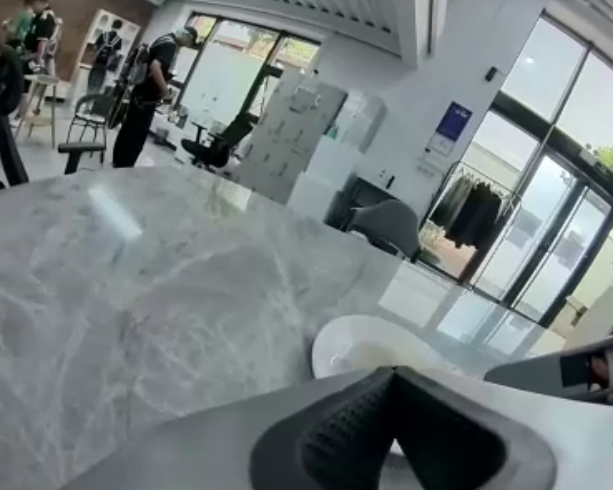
- What's the depth to point (535, 178)? Give it in centimeters.
- 244cm
- Do you see a plate anywhere?
- Yes
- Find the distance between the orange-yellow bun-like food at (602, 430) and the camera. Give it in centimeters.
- I can't see the orange-yellow bun-like food here.
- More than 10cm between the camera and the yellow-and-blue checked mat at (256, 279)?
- I don't see the yellow-and-blue checked mat anywhere in the frame.
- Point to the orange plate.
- I can't see the orange plate here.
